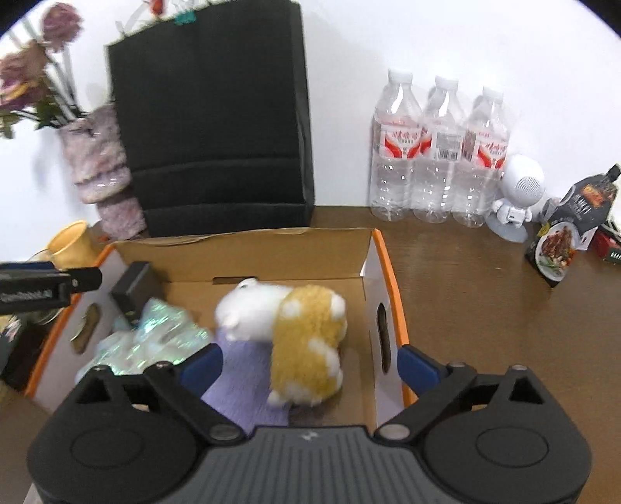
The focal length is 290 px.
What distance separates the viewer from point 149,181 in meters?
0.34

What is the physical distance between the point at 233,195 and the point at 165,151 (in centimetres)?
11.2

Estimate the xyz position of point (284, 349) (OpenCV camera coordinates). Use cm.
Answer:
(-2.1, 5.3, 21.2)

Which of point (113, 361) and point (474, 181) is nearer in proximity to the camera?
point (113, 361)

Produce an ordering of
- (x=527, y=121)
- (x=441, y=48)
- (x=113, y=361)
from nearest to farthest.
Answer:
(x=113, y=361), (x=441, y=48), (x=527, y=121)

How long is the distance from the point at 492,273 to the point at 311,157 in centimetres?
30.5

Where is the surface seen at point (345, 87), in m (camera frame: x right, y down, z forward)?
(0.046, -0.265, 0.334)

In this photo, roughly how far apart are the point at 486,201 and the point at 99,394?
0.51m

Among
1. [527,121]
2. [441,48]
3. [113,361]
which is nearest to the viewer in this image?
[113,361]

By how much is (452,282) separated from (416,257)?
0.06 m

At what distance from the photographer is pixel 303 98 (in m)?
0.29

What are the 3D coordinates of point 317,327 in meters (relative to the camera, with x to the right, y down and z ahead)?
(0.004, 0.038, 0.223)

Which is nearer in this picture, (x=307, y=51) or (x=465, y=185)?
(x=307, y=51)

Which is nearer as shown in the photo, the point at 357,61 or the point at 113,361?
the point at 113,361

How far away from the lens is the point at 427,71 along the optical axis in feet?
0.97

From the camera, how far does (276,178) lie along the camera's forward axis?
328mm

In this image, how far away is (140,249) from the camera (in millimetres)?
312

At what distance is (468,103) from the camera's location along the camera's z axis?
313mm

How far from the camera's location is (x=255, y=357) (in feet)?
0.80

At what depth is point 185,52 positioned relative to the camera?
22.1 centimetres

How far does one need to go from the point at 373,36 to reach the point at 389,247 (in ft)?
0.98

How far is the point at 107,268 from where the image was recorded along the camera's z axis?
29.3cm

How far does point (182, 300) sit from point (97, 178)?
25.3cm
